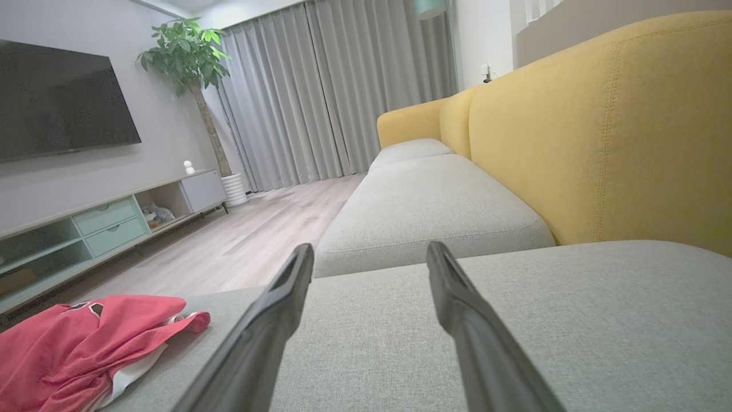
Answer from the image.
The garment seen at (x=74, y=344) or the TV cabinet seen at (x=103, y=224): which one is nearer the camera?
garment

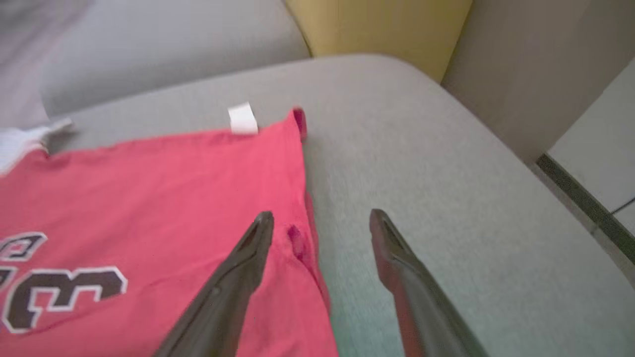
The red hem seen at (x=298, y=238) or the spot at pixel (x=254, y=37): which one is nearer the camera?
red hem seen at (x=298, y=238)

